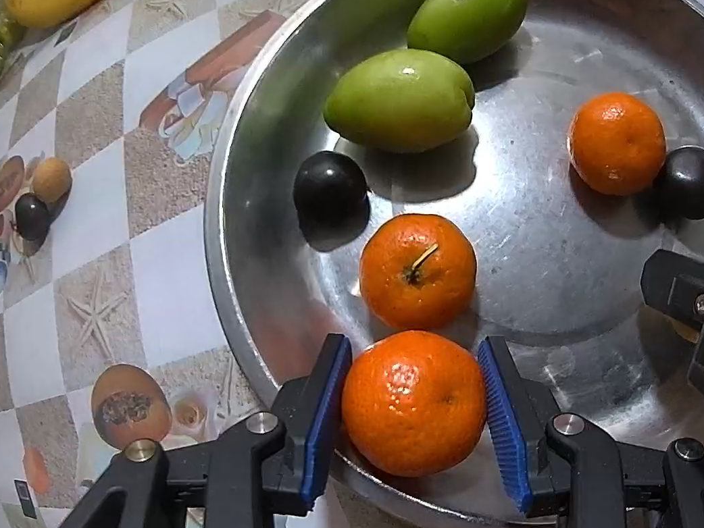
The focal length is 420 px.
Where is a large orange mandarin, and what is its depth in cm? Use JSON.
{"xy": [419, 265], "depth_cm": 11.7}
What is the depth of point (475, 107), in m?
0.16
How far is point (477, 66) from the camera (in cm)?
17.0
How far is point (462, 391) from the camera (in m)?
0.10
